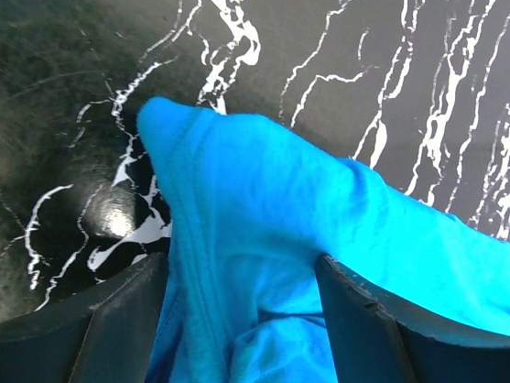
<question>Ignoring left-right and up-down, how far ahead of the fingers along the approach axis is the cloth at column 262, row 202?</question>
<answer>~11 mm.</answer>
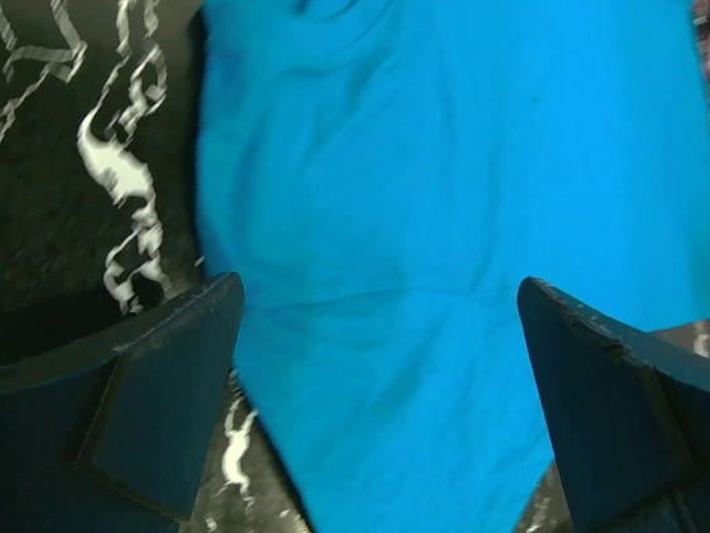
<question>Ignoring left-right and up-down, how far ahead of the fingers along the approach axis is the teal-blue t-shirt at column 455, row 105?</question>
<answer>~169 mm.</answer>
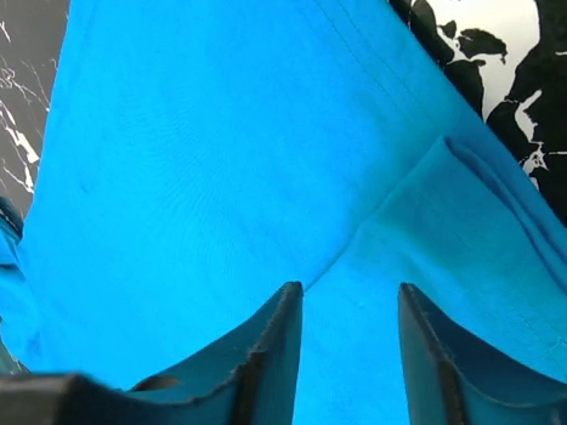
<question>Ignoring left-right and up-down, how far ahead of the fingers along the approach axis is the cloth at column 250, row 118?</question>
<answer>~82 mm.</answer>
